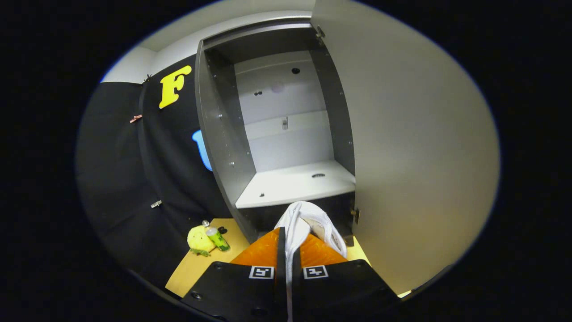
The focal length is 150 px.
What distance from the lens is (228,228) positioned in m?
0.668

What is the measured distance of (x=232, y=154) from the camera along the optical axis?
1.322 ft

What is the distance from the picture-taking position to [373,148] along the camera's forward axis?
238 mm

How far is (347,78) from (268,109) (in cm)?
37.9

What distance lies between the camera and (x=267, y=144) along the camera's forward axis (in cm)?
59.7

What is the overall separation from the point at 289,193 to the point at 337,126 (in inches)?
12.15

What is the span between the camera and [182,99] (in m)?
0.571

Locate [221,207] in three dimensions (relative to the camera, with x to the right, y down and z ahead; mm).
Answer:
(-388, 267, 743)

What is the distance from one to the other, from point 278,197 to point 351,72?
1.219 feet

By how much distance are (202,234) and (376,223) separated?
0.628 m

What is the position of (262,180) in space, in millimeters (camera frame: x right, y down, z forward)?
(-97, 54, 518)

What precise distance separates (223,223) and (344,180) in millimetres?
692

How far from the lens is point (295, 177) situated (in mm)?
489

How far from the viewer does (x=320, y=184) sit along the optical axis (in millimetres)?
399

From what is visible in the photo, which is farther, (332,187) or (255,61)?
(255,61)

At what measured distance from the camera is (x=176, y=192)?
2.224 ft

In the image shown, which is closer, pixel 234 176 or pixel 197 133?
pixel 234 176

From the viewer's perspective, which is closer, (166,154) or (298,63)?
(298,63)

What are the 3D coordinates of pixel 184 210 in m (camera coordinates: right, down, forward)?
(-0.658, 0.318, 0.710)

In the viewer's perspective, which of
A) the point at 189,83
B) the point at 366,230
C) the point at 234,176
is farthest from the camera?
the point at 189,83

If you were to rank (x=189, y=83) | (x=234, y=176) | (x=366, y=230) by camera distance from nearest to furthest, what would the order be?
(x=366, y=230), (x=234, y=176), (x=189, y=83)

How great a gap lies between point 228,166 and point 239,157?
0.344 ft

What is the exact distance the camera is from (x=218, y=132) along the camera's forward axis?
0.335m
